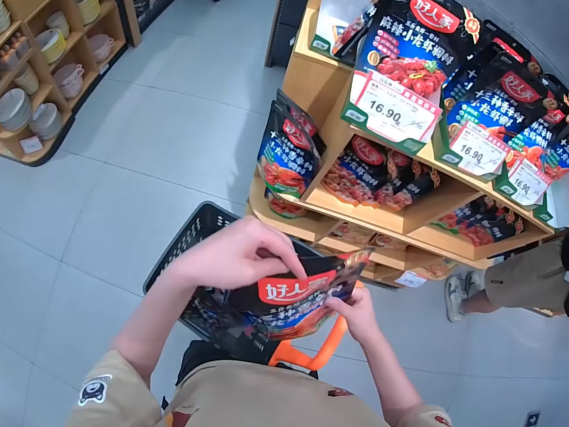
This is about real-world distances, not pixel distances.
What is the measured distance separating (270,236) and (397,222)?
2.403ft

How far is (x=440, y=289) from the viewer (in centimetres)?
170.1

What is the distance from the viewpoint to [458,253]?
97.3cm

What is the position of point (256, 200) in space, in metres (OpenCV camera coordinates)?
(-0.113, -0.052, 1.189)

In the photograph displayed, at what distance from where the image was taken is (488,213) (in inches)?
30.73

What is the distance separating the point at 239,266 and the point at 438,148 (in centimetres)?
49.6

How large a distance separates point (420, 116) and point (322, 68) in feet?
0.926

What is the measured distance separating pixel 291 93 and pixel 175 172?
3.548 feet

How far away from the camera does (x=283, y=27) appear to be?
69.96 inches

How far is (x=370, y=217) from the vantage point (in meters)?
0.910

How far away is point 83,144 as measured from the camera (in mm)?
1539

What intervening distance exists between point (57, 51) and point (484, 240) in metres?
2.253

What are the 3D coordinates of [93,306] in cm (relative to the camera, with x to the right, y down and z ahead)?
(-95.4, 46.6, 122.5)

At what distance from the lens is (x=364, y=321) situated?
0.420 meters

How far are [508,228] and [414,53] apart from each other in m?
0.676

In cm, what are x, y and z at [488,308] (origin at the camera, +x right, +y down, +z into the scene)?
(130.0, 56.5, 148.0)

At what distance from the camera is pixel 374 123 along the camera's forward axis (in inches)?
19.99

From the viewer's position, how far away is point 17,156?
129.6 cm
